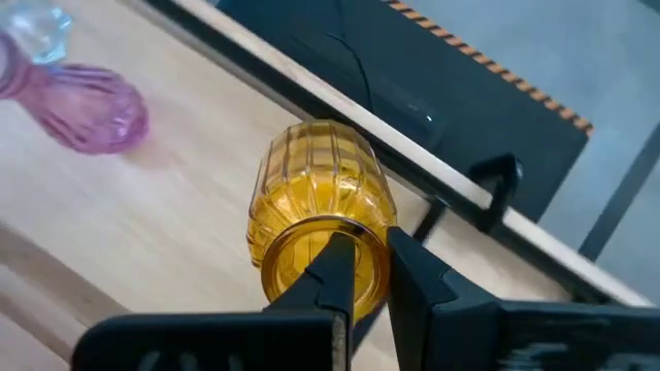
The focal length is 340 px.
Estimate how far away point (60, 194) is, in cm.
26.3
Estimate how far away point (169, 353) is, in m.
0.036
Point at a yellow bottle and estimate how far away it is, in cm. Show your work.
Position in the image: (322, 195)
Opposite edges: (249, 209), (390, 226)
Size in pixels = √((390 − 249)² + (226 − 209)²) = 142 px
Physical size ≈ 4.6 cm
Depth = focal length × physical size ÷ size in pixels = 340 × 4.6 ÷ 142 = 11.0 cm
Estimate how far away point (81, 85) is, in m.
0.202
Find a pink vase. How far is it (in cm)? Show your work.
Position in the image: (86, 106)
Opposite edges: (53, 137), (79, 65)
Size in pixels = √((79 − 53)² + (137 − 65)²) = 77 px
Physical size ≈ 4.8 cm
Depth = focal length × physical size ÷ size in pixels = 340 × 4.8 ÷ 77 = 21.2 cm
